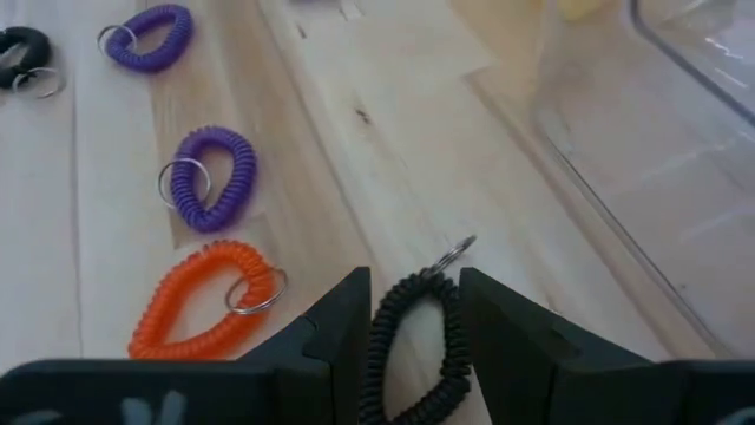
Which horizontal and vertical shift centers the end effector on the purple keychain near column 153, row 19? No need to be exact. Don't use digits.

Fifteen centimetres to the left and nine centimetres up.

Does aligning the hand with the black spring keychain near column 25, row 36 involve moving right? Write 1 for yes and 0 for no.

0

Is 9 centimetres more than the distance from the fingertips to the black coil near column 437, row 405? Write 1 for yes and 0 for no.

1

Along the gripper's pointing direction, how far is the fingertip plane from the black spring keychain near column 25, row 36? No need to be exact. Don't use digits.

Seventeen centimetres.

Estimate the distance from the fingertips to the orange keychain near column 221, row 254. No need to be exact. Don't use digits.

Nine centimetres.

